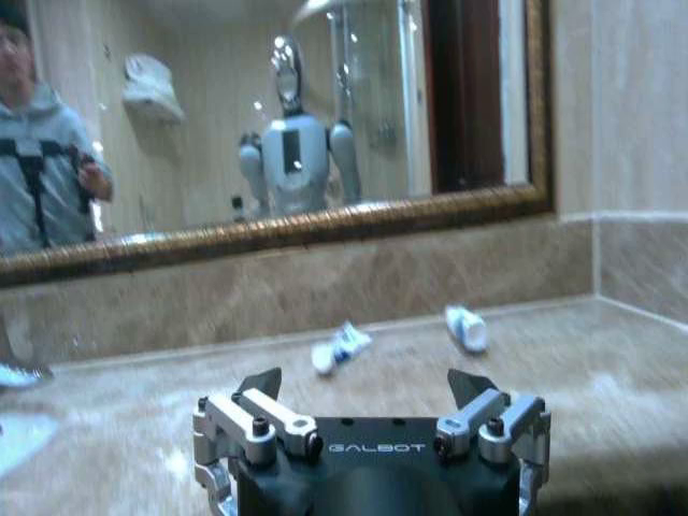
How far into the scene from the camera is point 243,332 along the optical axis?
0.690 m

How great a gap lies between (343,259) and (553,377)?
14.97 inches

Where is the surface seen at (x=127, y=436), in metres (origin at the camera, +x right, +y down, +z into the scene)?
(-0.270, 0.158, 0.428)

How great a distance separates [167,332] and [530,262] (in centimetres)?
72.4

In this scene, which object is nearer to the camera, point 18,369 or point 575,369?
point 575,369

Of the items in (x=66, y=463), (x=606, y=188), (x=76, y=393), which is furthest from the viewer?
(x=606, y=188)

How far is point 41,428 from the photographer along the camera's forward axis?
0.476 meters

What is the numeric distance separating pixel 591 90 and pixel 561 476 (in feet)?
2.054

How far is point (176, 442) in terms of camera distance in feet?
1.326

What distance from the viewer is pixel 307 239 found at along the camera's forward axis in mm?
675

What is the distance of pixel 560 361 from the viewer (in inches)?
18.30

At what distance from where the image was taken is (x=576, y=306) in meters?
0.647

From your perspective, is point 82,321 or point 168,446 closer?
point 168,446

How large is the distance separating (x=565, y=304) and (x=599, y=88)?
316 millimetres

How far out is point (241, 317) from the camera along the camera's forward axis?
68.8cm

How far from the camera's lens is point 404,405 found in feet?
1.361

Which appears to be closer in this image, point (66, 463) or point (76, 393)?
point (66, 463)

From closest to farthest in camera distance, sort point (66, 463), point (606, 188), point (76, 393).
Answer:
point (66, 463)
point (76, 393)
point (606, 188)

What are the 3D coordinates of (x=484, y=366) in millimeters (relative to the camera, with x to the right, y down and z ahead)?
(190, 104, 483)

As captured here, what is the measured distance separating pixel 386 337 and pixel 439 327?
0.098 meters

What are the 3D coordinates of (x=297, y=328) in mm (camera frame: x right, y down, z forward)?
(-98, 93, 691)

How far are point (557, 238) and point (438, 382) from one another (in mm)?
403

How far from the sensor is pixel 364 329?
2.228 feet
